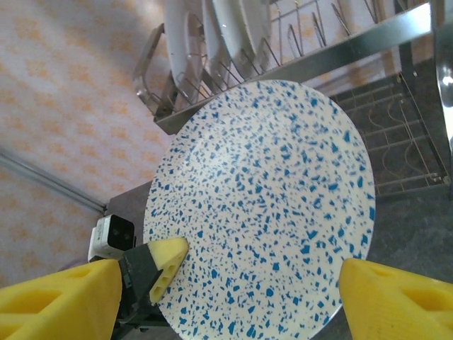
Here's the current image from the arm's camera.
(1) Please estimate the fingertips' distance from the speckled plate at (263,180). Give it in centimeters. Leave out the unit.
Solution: 17
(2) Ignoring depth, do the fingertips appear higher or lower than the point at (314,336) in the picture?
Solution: higher
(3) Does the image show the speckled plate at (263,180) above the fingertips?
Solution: yes
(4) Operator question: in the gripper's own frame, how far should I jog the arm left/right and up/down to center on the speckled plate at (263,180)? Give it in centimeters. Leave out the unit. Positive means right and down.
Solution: [3, 5]
